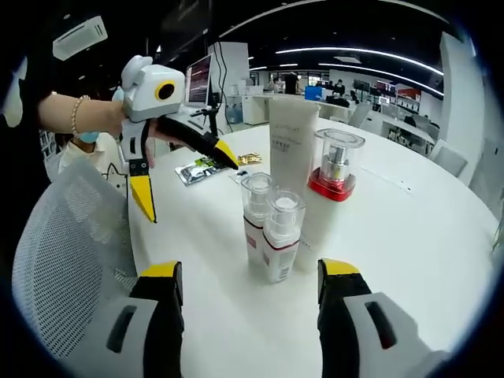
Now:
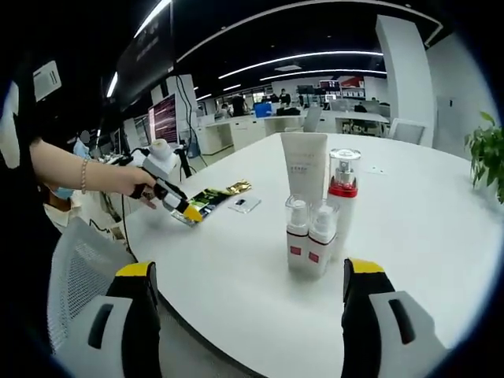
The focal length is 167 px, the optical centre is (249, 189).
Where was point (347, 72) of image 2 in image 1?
[406, 81]
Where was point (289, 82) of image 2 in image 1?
[347, 74]
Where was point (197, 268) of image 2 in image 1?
[169, 226]
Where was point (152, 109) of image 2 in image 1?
[190, 68]
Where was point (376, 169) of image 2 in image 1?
[403, 185]
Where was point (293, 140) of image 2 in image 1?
[281, 108]
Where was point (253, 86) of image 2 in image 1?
[310, 68]
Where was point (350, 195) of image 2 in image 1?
[336, 197]
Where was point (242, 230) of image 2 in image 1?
[227, 201]
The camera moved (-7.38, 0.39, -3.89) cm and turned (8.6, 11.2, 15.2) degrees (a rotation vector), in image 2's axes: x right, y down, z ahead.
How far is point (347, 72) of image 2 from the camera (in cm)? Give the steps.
Match in image 1: (406, 81)
Lens distortion: too large to triangulate
Depth by eye ≈ 384.9 cm
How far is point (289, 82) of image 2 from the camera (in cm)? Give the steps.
Match in image 1: (347, 74)
Lens distortion: too large to triangulate
Depth by eye ≈ 492.1 cm
